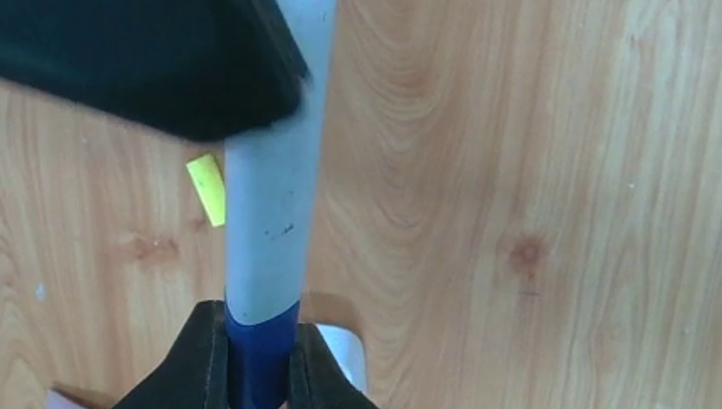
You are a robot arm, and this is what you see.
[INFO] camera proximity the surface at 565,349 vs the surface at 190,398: The surface at 190,398
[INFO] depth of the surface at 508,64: 26.7 cm
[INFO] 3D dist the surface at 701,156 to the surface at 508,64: 7.0 cm
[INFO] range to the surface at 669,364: 27.9 cm
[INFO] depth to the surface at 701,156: 25.7 cm
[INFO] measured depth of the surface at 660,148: 26.0 cm
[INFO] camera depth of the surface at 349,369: 29.7 cm
